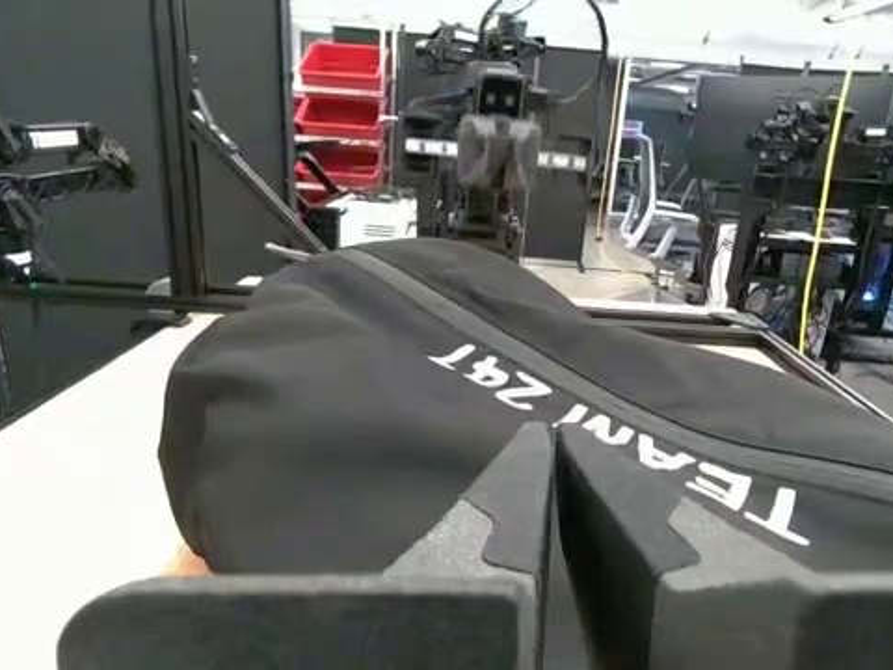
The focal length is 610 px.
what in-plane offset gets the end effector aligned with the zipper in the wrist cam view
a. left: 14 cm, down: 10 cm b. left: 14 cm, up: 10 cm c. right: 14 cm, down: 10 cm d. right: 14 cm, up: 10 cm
c
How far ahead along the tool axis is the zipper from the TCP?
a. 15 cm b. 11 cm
a
